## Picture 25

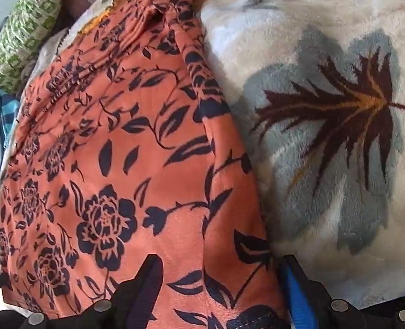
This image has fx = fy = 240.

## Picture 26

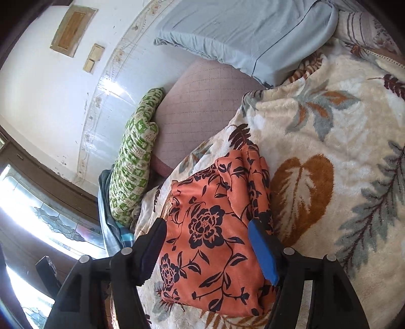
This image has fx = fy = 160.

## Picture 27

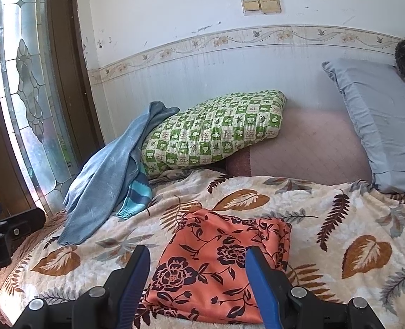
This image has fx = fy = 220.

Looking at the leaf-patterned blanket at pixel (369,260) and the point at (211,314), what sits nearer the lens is the point at (211,314).
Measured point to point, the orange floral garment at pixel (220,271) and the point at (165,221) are 28.0 centimetres apart.
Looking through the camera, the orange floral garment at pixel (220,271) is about 32.6 centimetres away.
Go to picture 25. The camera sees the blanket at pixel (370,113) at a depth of 11.4 centimetres.
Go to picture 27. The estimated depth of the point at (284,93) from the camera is 91.3 centimetres.
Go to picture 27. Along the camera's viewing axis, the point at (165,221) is 57.3 centimetres out.
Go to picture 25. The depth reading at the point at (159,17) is 25.6 centimetres.
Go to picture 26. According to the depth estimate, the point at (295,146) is 21.3 centimetres from the camera.
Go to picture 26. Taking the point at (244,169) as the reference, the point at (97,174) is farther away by 85.8 centimetres.
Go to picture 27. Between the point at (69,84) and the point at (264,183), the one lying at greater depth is the point at (69,84).
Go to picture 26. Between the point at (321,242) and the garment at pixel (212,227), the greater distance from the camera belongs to the garment at pixel (212,227).
